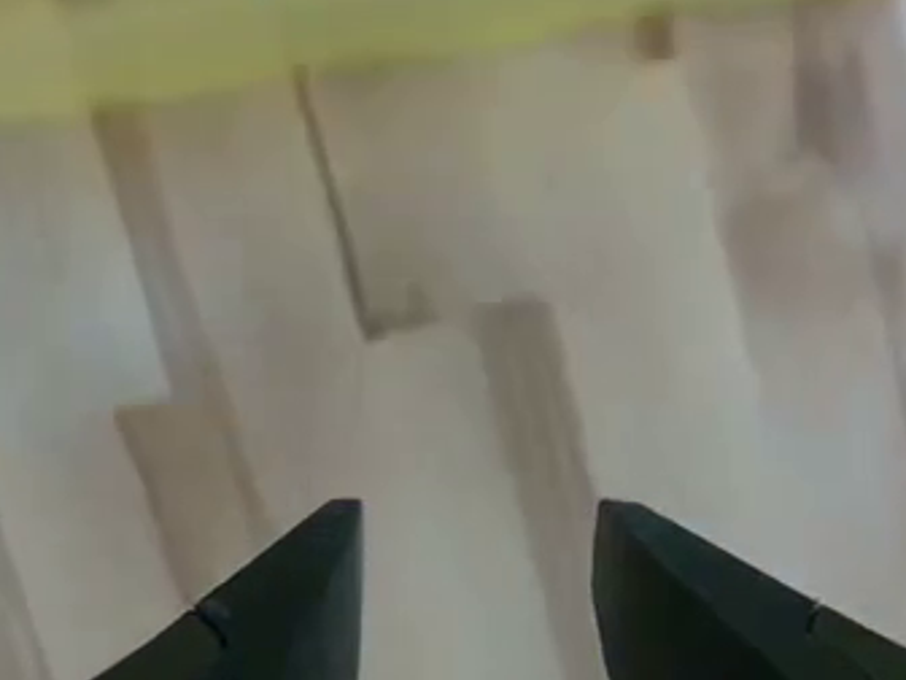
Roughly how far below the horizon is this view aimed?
80°

